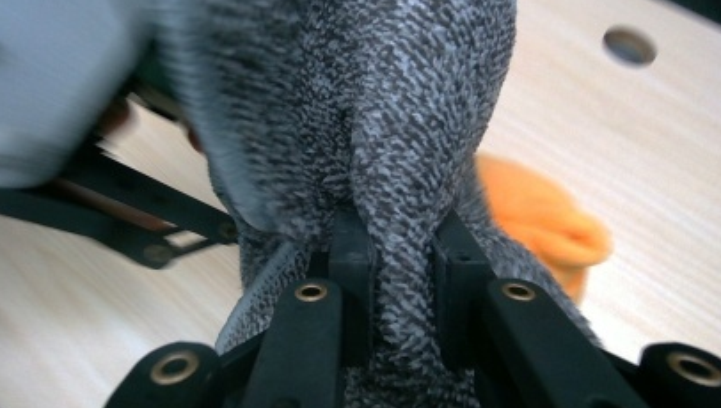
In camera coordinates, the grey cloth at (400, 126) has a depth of 8 cm.
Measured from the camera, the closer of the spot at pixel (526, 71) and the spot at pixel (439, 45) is the spot at pixel (439, 45).
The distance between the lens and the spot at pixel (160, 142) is 29 cm.
